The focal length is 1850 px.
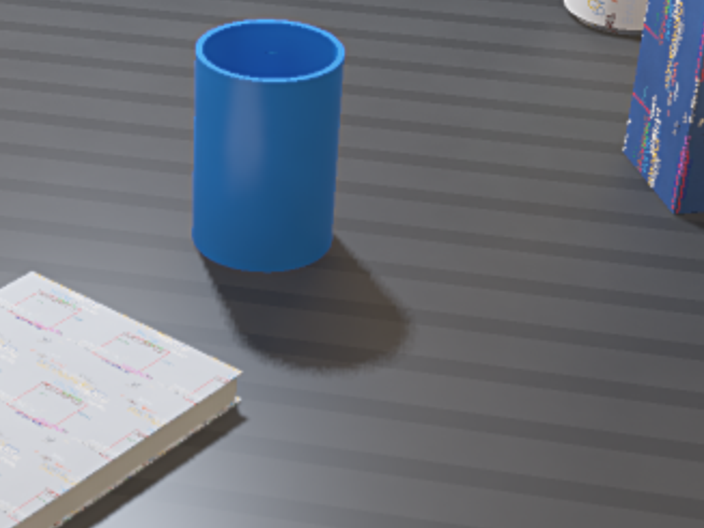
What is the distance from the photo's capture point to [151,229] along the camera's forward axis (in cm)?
93.2

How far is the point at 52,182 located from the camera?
0.97m

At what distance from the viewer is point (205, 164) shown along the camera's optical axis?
88.8cm

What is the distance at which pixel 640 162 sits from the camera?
3.318 ft

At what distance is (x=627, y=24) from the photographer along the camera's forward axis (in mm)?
1162

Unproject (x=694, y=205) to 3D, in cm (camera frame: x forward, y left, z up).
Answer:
(97.6, -17.4, 2.9)

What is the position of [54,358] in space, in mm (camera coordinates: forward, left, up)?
(800, 129, -41)

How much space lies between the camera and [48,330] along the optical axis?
32.22 inches

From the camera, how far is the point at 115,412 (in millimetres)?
768

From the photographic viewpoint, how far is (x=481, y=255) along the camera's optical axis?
929 mm

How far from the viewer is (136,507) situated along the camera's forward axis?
73.9cm
